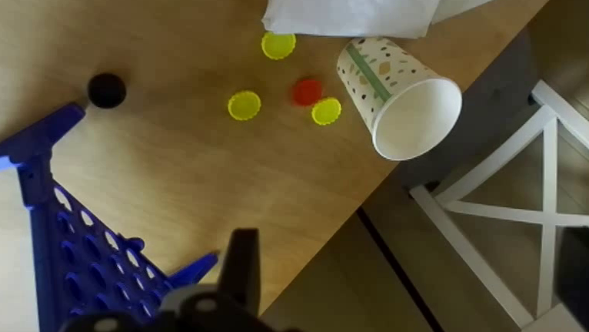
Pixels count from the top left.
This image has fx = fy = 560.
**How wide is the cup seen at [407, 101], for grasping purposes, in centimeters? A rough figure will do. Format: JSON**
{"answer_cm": 7}

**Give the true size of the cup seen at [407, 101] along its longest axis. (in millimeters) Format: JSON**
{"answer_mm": 123}

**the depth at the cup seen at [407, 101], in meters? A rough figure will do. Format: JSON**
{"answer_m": 0.51}

